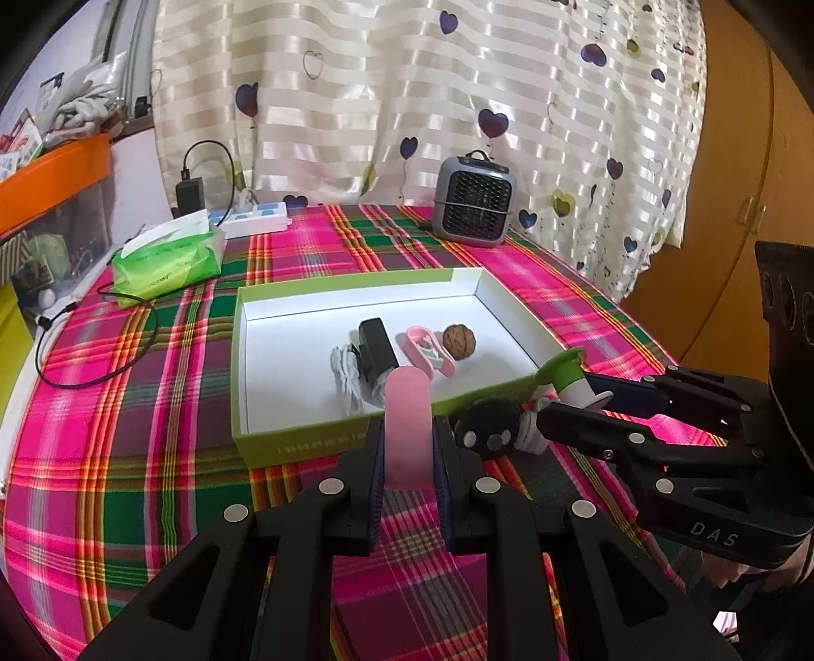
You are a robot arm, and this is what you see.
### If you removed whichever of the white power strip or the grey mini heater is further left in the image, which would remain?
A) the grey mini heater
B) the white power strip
A) the grey mini heater

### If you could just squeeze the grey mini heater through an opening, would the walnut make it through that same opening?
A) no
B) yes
B) yes

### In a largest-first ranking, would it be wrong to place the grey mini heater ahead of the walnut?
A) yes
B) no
B) no

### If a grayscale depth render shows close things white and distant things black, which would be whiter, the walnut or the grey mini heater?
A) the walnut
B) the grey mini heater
A) the walnut

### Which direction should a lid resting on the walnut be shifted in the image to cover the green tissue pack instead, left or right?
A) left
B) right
A) left

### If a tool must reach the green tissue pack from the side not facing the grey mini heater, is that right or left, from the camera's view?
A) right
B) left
B) left

